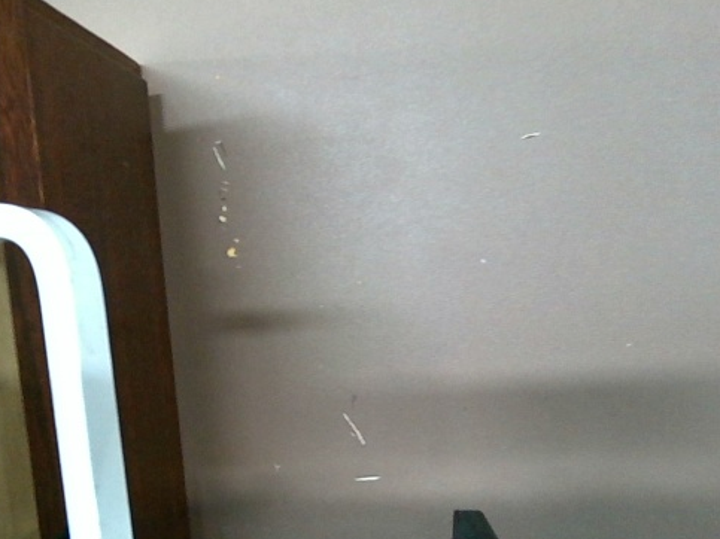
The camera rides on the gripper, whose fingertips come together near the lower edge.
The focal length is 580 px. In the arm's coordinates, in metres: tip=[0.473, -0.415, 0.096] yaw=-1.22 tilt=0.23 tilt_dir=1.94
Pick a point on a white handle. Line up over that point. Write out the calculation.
White handle: at (58, 253)
Going straight down, the gripper lands at: (349, 420)
Offset right in the picture: about -0.034 m
Offset up in the picture: about 0.078 m
Picture right, in the arm's axes = (cos(yaw), sin(yaw)) = (cos(-1.22), sin(-1.22)) = (0.344, -0.939)
Picture up, in the arm's axes = (-sin(yaw), cos(yaw)) = (0.939, 0.344)
Move = offset right * picture right + offset up * picture up = -0.034 * (0.344, -0.939) + 0.078 * (0.939, 0.344) = (0.062, 0.059) m
New position = tip + move = (0.473, -0.415) + (0.062, 0.059) = (0.535, -0.356) m
Distance to move = sqrt(0.062^2 + 0.059^2) = 0.086 m
Lined up to begin with (within 0.02 m)? 0.086 >= 0.02, so no
